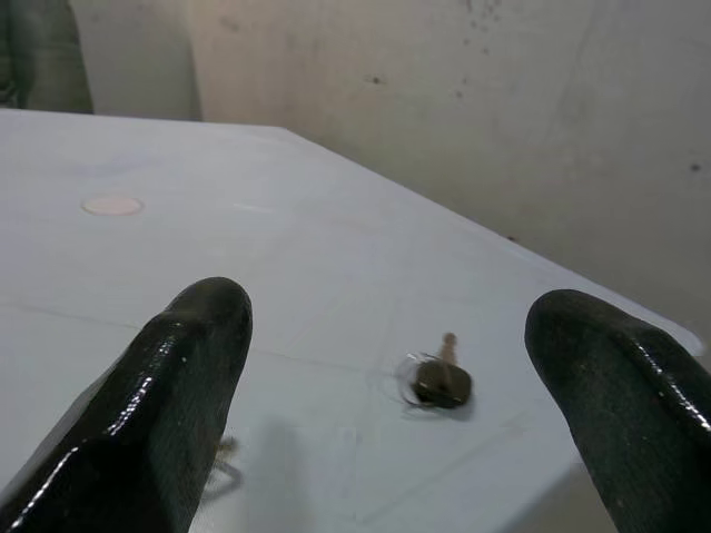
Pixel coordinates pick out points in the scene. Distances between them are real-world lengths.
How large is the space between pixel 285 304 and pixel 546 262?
0.323 meters

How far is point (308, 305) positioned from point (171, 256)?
0.128m

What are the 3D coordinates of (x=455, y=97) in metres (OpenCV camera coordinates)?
(0.185, -0.312, 0.828)

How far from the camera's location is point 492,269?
1.526 feet

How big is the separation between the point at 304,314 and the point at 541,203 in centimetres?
58.9

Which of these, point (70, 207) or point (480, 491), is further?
point (70, 207)

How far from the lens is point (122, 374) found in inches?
2.48

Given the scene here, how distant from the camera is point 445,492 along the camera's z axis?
0.733 ft

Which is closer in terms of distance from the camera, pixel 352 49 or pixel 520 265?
pixel 520 265

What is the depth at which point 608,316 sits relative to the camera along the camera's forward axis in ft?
0.264

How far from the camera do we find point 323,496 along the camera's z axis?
8.24 inches

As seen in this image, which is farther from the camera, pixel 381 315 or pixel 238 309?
pixel 381 315

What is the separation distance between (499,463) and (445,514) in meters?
0.049

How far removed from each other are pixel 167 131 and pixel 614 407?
3.093 ft

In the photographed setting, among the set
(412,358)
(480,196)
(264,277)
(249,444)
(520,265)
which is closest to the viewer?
(249,444)

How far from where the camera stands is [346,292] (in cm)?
37.5

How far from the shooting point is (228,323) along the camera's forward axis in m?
0.087

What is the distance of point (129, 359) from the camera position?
6.6cm

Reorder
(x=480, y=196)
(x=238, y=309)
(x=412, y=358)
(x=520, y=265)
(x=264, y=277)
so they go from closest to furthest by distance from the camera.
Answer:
(x=238, y=309)
(x=412, y=358)
(x=264, y=277)
(x=520, y=265)
(x=480, y=196)

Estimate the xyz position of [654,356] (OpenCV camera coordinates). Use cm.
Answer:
(4.6, 1.4, 6.8)

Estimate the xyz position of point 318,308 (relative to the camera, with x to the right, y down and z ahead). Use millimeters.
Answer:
(-28, 32, 345)

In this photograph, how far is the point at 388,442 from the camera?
244mm

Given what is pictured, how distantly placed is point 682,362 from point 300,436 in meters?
0.201
